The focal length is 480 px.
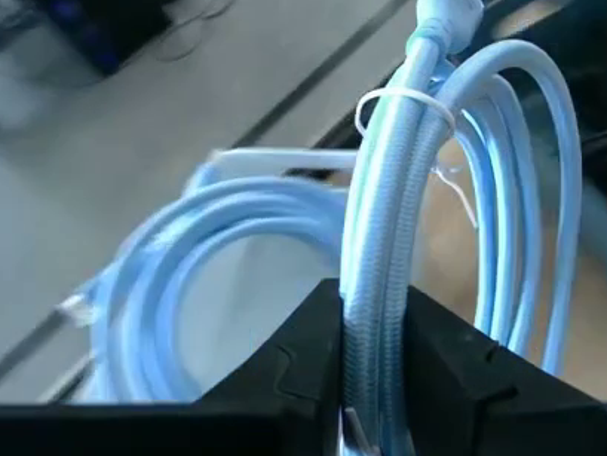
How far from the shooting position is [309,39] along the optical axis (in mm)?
2035

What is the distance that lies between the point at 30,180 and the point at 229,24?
1.174m

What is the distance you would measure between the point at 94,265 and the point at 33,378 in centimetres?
41.4

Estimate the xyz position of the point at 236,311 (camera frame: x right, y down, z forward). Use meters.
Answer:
(-0.040, 0.050, 0.290)

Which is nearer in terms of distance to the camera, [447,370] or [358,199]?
[447,370]

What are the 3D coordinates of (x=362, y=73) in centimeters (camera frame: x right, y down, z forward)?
(22.7, -58.7, 181.2)

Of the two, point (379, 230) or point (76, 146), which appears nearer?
point (379, 230)

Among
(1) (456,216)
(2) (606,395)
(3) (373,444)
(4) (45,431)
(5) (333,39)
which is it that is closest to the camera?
(4) (45,431)

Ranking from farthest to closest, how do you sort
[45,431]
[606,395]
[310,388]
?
[606,395]
[310,388]
[45,431]

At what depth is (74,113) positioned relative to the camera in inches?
94.07

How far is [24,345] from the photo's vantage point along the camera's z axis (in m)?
1.704

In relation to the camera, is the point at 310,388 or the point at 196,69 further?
the point at 196,69

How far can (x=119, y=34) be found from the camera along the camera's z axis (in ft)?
7.742

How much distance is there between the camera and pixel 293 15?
2.183 meters

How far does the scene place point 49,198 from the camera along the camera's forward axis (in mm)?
2101

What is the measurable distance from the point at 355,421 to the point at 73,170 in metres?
2.312

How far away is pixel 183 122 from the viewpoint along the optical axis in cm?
203.5

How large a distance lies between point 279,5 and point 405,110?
7.917 ft

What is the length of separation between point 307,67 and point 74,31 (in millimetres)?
1154

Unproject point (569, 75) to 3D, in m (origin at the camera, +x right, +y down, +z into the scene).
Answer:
(0.181, -0.104, 0.316)

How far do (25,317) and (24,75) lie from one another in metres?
1.681

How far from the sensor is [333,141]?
14.73 inches

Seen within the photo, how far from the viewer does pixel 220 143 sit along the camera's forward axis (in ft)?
6.163
